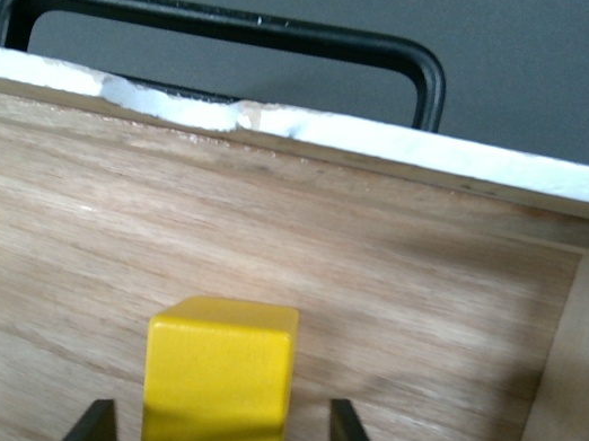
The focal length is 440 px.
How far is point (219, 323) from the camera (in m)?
0.143
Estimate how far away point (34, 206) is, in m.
0.201
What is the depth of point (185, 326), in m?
0.141
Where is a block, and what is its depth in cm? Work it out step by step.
Pixel: (220, 384)
Edges: (144, 374), (290, 391)
Span in pixels = √((290 - 144)² + (391 - 374)²) = 147 px
True span ≈ 4.8 cm
Distance from the camera = focal length × true span / span in pixels = 440 × 4.8 / 147 = 14.4 cm
